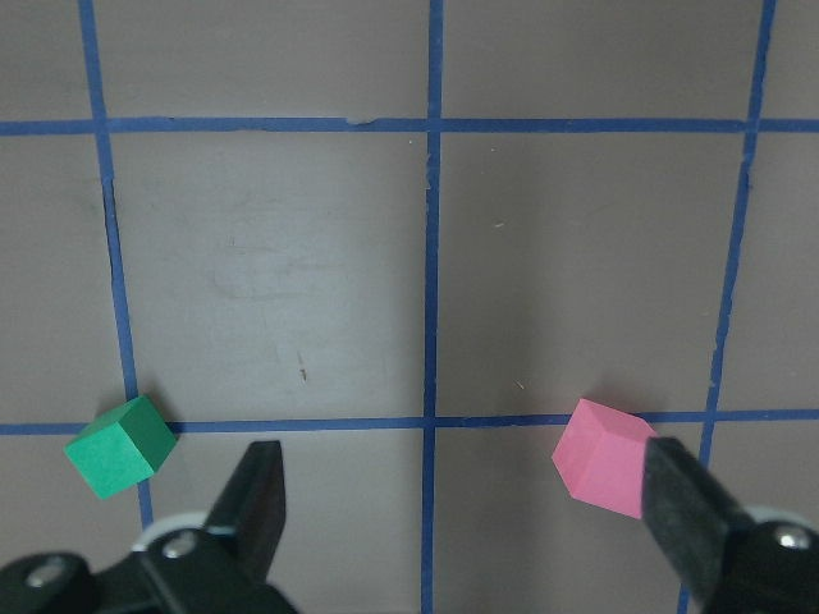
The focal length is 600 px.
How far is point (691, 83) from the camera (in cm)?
43.8
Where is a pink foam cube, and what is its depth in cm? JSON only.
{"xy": [598, 457], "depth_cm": 44.4}
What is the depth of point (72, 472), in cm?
49.4
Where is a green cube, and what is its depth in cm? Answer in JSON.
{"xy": [126, 444], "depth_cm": 43.5}
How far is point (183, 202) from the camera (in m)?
0.44
